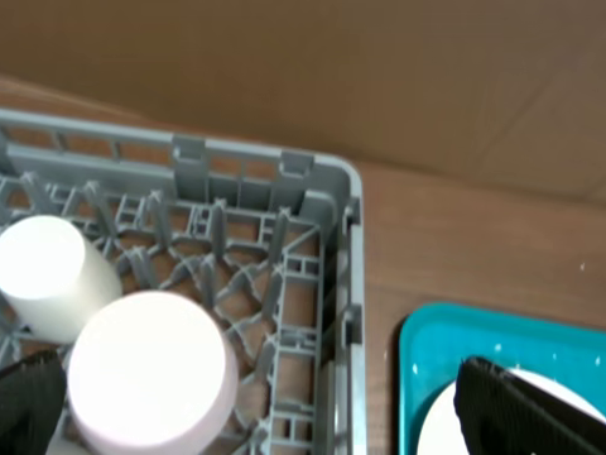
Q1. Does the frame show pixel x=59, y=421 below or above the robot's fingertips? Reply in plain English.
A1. Pixel x=59, y=421 appears below the robot's fingertips in the frame.

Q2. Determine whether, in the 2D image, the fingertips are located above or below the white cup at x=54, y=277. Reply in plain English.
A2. The fingertips appear below the white cup at x=54, y=277 in the 2D image.

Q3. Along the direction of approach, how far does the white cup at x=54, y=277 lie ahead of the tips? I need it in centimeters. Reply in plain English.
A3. Looking down the gripper's axis, the fingertips are behind the white cup at x=54, y=277 by 14.5 cm.

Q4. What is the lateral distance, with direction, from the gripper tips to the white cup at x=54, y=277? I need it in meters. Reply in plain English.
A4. Seen from the wrist camera, the white cup at x=54, y=277 is offset from the fingertips by 0.129 m to the left.

